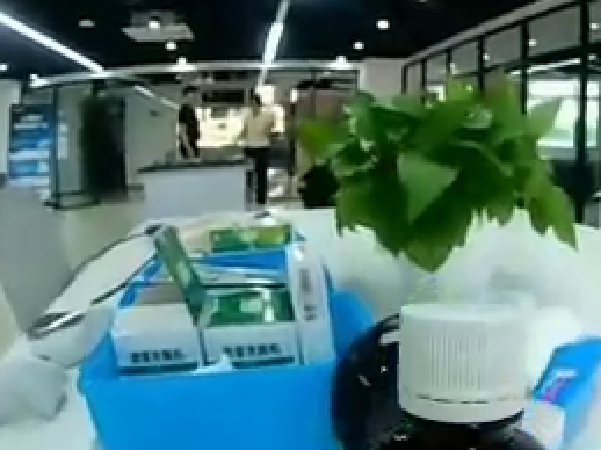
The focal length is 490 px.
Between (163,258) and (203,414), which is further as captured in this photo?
(163,258)

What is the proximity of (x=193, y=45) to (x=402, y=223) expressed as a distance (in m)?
6.508

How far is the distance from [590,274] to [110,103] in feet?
23.045

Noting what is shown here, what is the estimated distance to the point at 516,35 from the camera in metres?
4.644

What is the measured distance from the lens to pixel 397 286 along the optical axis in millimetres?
730

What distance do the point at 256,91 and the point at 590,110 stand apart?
4.280 m

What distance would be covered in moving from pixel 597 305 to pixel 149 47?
690.1 cm

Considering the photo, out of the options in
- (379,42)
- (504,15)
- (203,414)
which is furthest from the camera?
(379,42)

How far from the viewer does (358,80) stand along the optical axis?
6.409m

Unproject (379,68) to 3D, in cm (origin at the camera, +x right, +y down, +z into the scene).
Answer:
(98.0, -212.1, 639.7)

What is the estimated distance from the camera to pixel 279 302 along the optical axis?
1.379 ft

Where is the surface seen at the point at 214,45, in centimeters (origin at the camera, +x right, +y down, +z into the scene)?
(-129.7, -236.2, 633.0)

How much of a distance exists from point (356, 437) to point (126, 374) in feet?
0.761

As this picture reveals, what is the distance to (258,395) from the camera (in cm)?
31.9

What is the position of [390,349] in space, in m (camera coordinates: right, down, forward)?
(0.038, 0.054, 0.209)

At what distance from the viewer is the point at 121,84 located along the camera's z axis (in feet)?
21.749

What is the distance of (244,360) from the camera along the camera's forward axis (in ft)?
1.238

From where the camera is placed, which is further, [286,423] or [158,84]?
[158,84]

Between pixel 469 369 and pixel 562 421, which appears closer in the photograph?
pixel 469 369

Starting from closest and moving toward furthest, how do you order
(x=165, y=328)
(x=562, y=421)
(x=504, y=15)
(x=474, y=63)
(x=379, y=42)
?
(x=562, y=421)
(x=165, y=328)
(x=504, y=15)
(x=474, y=63)
(x=379, y=42)

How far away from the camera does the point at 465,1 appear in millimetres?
4824

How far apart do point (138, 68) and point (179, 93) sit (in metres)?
0.781

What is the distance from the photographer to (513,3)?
455.7 cm
